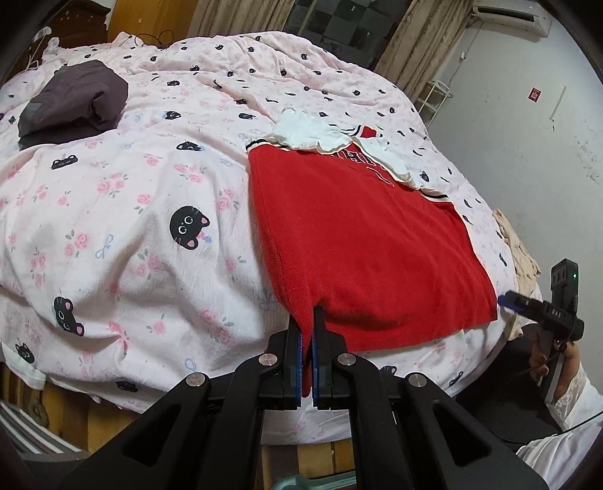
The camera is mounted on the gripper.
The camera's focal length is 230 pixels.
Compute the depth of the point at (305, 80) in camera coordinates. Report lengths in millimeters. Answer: Estimated at 684 millimeters.
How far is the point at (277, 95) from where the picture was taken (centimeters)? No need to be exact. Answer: I'd say 48 centimeters.
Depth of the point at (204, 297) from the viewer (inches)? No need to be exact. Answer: 5 inches, roughly.
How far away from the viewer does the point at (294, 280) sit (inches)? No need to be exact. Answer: 5 inches.
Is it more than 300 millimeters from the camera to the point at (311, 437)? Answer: Nope.
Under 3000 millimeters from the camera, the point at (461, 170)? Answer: Yep.
